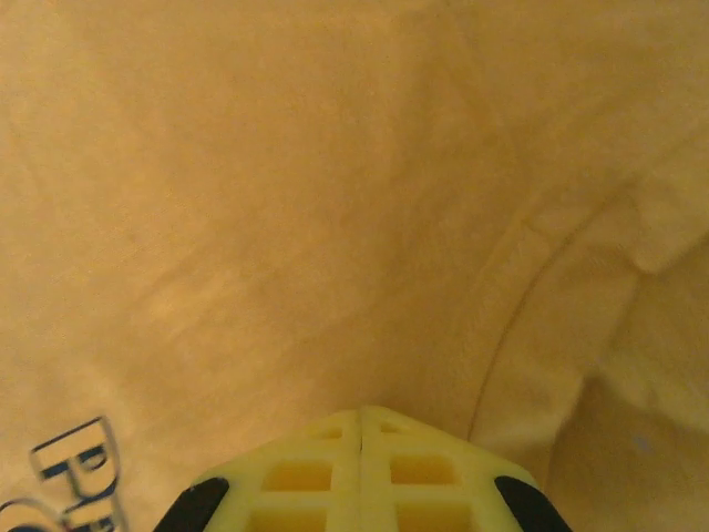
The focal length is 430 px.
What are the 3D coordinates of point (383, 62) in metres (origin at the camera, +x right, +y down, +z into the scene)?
(0.006, -0.045, 0.094)

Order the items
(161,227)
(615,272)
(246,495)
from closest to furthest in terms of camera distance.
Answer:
(246,495), (615,272), (161,227)

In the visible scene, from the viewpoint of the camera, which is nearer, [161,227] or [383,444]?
[383,444]

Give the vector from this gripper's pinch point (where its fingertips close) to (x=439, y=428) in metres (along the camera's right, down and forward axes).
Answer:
(0.017, 0.000, 0.001)

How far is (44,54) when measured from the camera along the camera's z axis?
0.420 ft

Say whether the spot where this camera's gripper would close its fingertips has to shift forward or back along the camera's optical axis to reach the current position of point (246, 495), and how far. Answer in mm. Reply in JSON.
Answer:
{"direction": "back", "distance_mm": 33}

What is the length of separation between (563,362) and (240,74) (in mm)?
98

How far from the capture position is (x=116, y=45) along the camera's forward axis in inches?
4.68

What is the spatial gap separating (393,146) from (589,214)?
0.136 feet

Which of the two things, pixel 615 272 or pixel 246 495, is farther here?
pixel 615 272

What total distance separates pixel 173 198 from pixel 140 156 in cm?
1.6

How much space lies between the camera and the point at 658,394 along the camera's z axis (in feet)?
0.261

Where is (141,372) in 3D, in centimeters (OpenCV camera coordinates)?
(-6.1, 3.0, 12.2)

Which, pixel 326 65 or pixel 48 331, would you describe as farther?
pixel 48 331

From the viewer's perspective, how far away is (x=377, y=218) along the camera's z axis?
9.6 cm

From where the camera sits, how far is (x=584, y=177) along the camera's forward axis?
81 millimetres

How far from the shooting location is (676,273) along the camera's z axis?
3.05 inches

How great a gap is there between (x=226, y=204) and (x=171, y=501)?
85mm

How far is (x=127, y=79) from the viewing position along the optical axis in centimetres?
11.8

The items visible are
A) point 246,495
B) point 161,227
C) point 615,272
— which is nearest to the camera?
point 246,495

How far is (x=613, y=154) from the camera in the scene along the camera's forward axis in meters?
0.080

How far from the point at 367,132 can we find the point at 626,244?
5.7cm

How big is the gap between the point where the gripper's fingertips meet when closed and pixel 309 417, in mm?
17

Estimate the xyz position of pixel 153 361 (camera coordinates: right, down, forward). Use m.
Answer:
(-0.057, 0.027, 0.121)

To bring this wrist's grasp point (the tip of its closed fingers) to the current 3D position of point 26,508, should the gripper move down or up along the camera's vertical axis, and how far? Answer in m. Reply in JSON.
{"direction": "down", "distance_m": 0.045}

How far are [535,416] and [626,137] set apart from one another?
5.6 cm

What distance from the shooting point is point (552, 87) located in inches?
3.23
